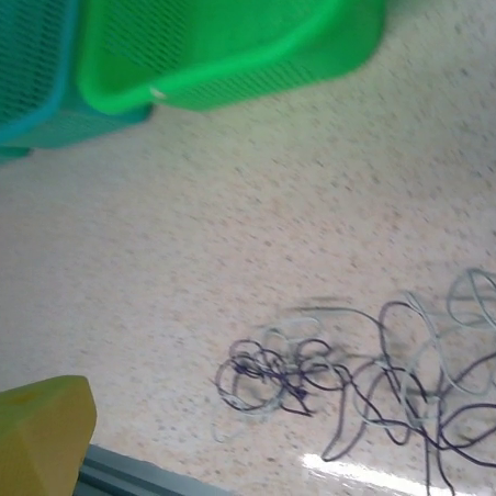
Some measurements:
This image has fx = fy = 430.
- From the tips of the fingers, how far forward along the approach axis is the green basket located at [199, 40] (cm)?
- 38.7 cm
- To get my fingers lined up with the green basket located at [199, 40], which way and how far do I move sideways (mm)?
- left: 98 mm
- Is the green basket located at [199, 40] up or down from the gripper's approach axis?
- up
